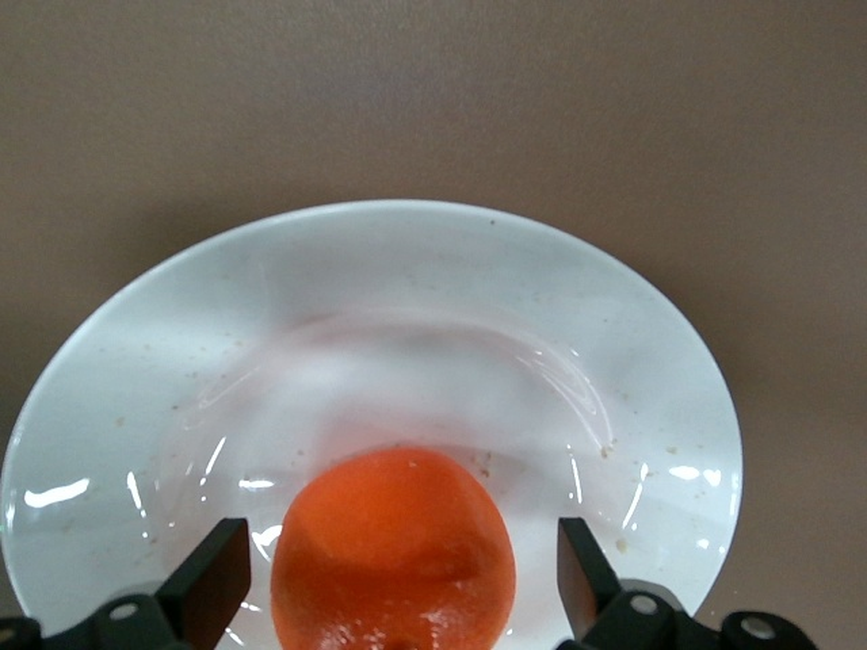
The arm's lateral step to align the jaws with the orange is 0.001 m to the left.
